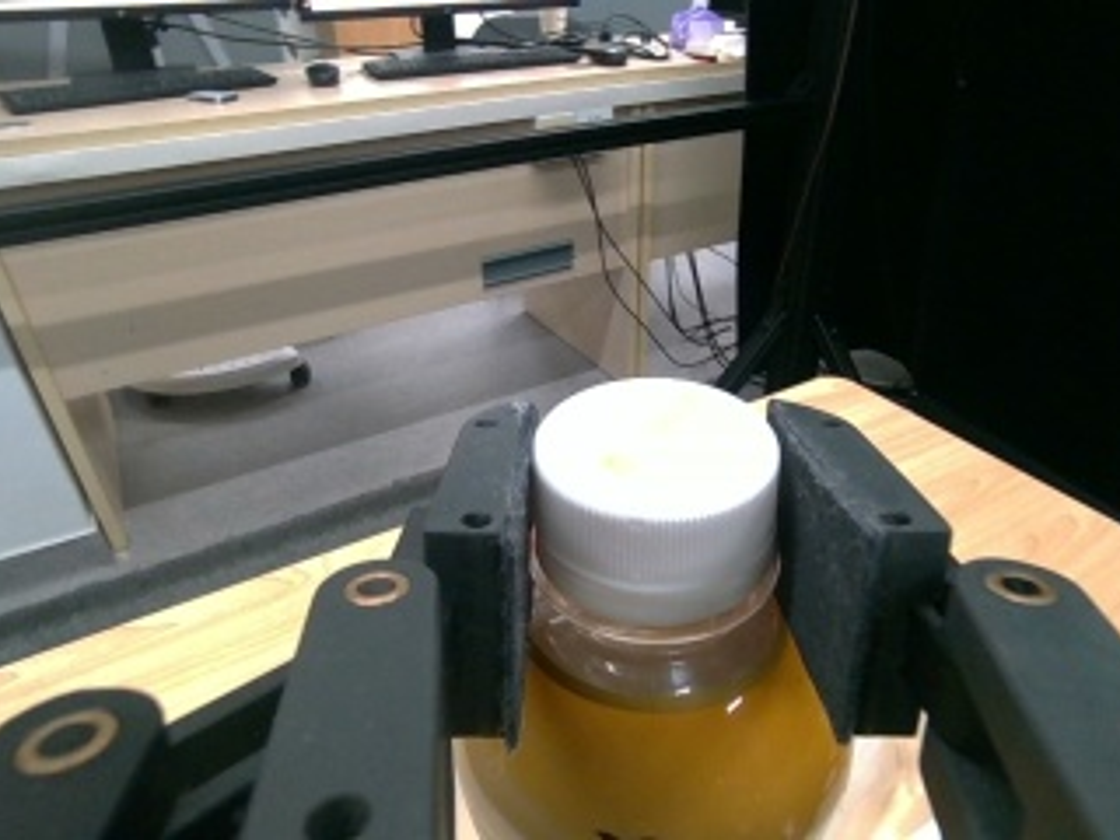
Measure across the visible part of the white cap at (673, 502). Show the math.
Actual span ≈ 2.6 cm
Edges: (537, 502), (775, 502)
Span in the image = 775 - 537 = 238 px
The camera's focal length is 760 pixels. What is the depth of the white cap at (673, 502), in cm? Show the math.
Distance from the camera = focal length · actual span / span in the image = 760 · 2.6 / 238 = 8.3 cm
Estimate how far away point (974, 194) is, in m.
1.414
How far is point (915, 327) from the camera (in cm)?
163.3
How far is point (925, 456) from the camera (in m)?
0.602
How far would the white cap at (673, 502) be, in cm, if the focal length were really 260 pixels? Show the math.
Distance from the camera = focal length · actual span / span in the image = 260 · 2.6 / 238 = 2.8 cm
